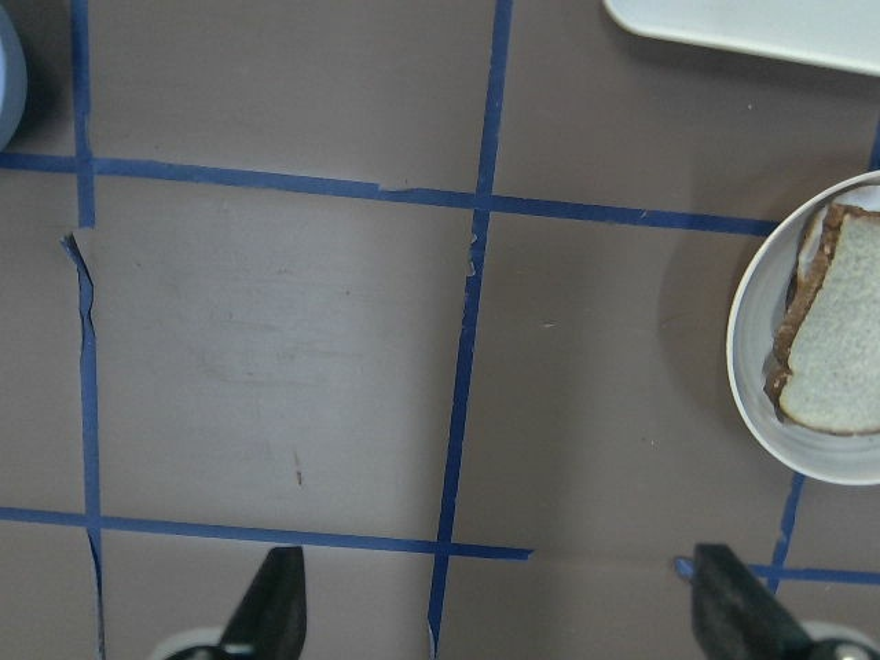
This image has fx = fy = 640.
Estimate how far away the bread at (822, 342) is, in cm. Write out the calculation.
Real span: about 14.3 cm
Endpoints: (822, 209), (822, 431)
Apparent span = 431 - 209 = 222 px
Depth = focal length * real span / apparent span = 640 * 14.3 / 222 = 41.2 cm
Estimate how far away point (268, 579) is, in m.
0.129
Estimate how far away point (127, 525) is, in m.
0.438
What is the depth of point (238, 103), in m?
0.376
